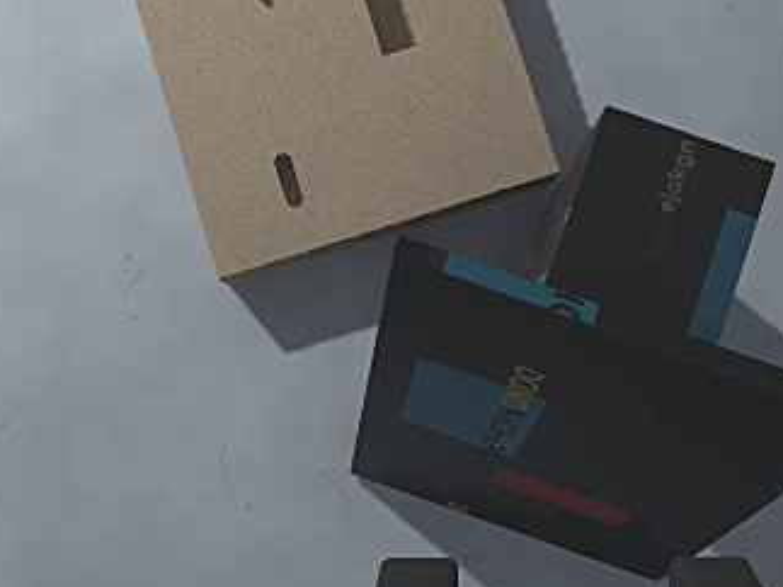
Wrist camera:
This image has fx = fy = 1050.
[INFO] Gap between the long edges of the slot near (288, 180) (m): 0.006
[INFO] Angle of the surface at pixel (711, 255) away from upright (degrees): 90
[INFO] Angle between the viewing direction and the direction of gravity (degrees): 6
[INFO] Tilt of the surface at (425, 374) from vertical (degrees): 24
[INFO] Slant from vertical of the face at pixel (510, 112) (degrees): 90
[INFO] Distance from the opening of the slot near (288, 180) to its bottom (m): 0.007
